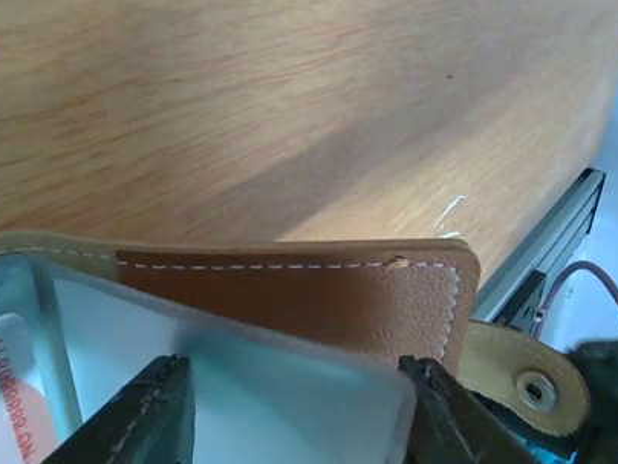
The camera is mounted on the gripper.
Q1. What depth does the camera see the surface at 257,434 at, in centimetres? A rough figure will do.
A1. 9

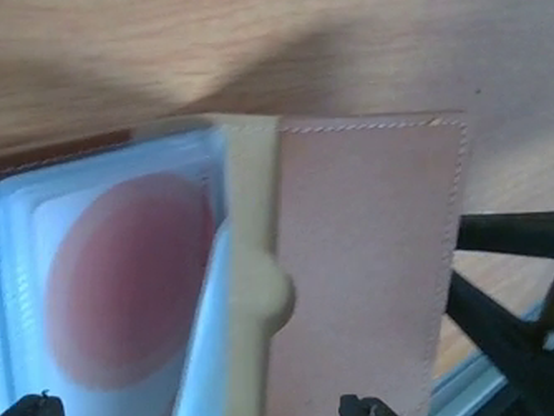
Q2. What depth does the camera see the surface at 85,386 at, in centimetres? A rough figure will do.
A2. 15

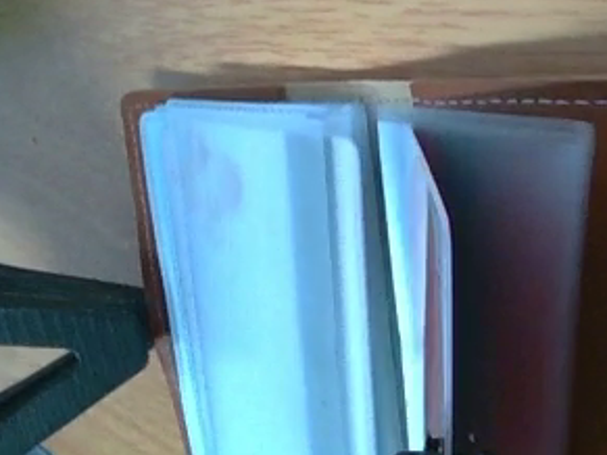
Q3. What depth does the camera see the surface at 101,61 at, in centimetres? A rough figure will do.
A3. 23

